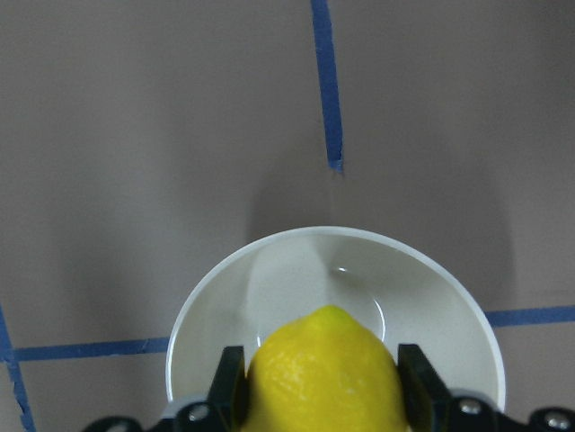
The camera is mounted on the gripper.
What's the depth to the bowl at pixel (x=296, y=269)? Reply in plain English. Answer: In this image, the depth of the bowl at pixel (x=296, y=269) is roughly 25.3 cm.
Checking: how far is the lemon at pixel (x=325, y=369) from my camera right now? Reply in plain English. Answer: Relative to the camera, the lemon at pixel (x=325, y=369) sits at a depth of 13.6 cm.
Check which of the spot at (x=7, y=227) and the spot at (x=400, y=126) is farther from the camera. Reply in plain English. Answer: Comparing how far the spot at (x=7, y=227) and the spot at (x=400, y=126) are from the camera, the farther is the spot at (x=7, y=227).
